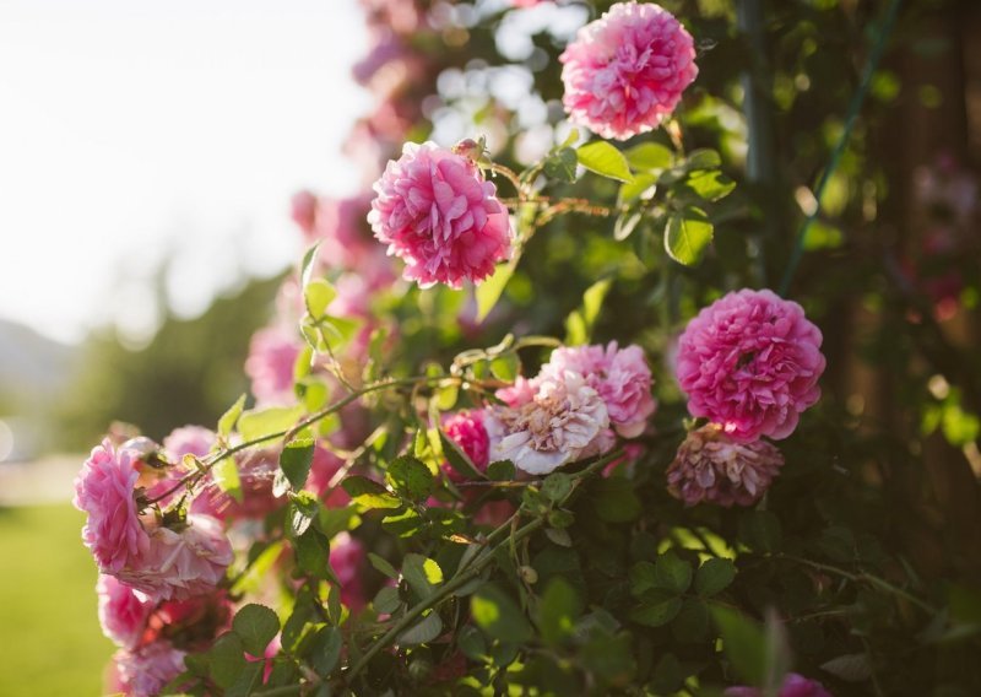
**how far is the spot at column 594, row 412 from the thorny stem @ column 298, row 427 in real life
Tell me briefly.**
About 5.4 inches.

**how far is the spot at column 729, row 345 from the spot at column 746, row 351 in real life
Tell me briefly.**
About 0.3 inches.

**Tell me how far into the scene the thorny stem @ column 298, row 427 sits, measured from the camera. Tell me briefly.**
Somewhere near 23.4 inches.

**i need the depth for the spot at column 729, row 345
Tell me briefly.**
21.9 inches or so.

